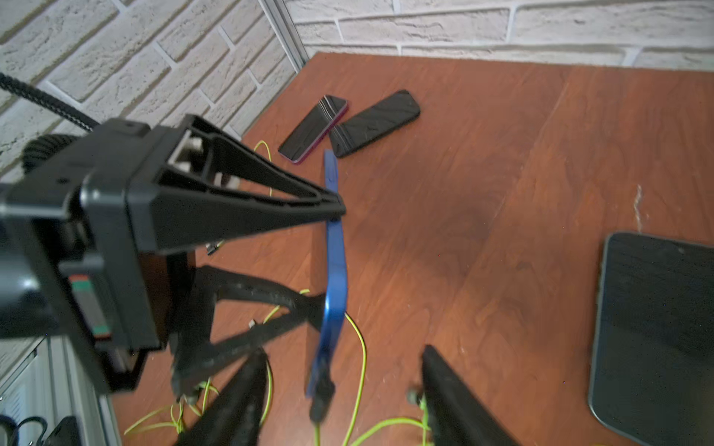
jaw alignment to the blue-edged phone seen at (x=336, y=271)	0.004 meters to the left; 0.025 meters up
the blue-edged phone seen at (x=336, y=271) forward distance from tips along the approach axis	0.020 meters
